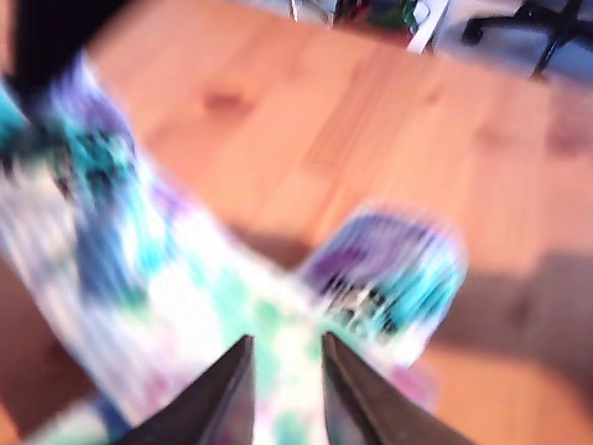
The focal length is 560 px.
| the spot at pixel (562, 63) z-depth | 218.6 centimeters |
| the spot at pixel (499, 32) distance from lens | 234.6 centimeters |
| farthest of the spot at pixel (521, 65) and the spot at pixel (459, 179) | The spot at pixel (521, 65) |
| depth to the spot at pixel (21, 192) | 16.8 centimeters |
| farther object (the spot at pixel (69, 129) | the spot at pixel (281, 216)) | The spot at pixel (281, 216) |
